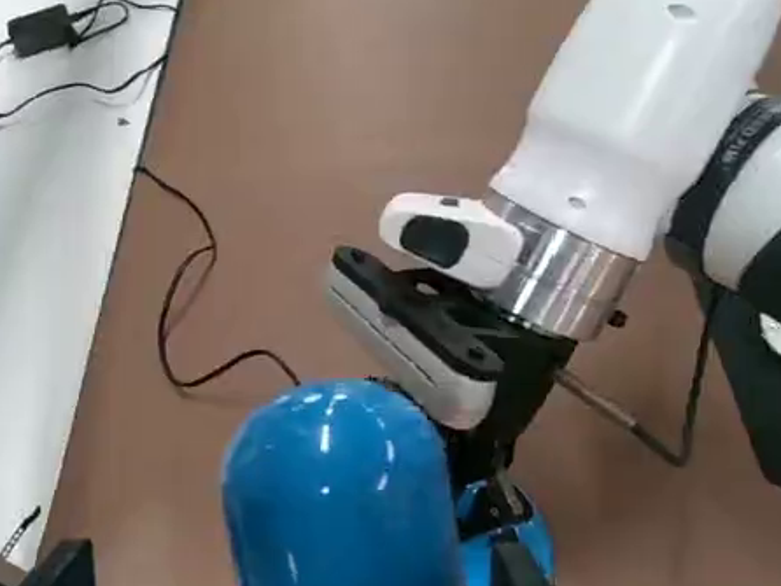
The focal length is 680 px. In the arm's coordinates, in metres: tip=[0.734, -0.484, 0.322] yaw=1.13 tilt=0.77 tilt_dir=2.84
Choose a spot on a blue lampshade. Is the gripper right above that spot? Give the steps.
Blue lampshade: pixel (349, 550)
Spot straight below the gripper: (296, 551)
Gap right in the image: about 0.014 m
Gap up in the image: about -0.003 m
Image right, in the arm's axes = (cos(yaw), sin(yaw)) = (cos(1.13), sin(1.13)) = (0.427, 0.904)
Image up, in the arm's axes = (-sin(yaw), cos(yaw)) = (-0.904, 0.427)
Move = gap right * image right + gap up * image up = 0.014 * (0.427, 0.904) + (-0.003) * (-0.904, 0.427) = (0.009, 0.011) m
New position = tip + move = (0.734, -0.484) + (0.009, 0.011) = (0.743, -0.473) m
Distance to move = sqrt(0.009^2 + 0.011^2) = 0.014 m
Lined up (within 0.02 m)? 0.014 < 0.02, so yes
